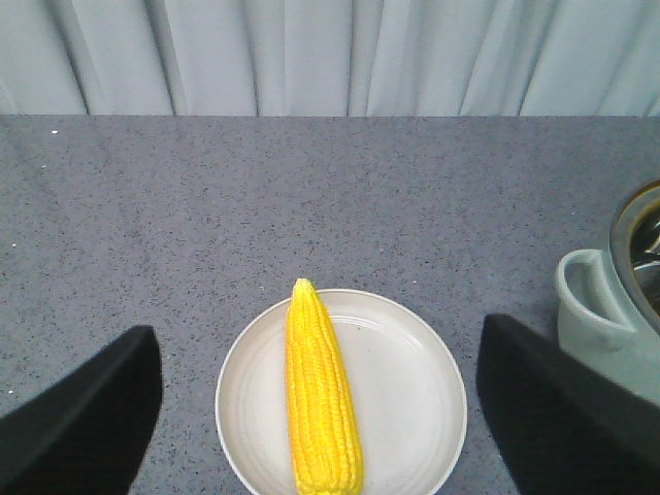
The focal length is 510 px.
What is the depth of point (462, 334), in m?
0.467
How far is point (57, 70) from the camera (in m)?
0.673
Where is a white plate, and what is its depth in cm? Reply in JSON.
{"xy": [404, 375], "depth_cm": 43.2}
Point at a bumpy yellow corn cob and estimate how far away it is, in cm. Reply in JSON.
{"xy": [326, 451], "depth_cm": 35.4}
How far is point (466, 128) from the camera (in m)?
0.700
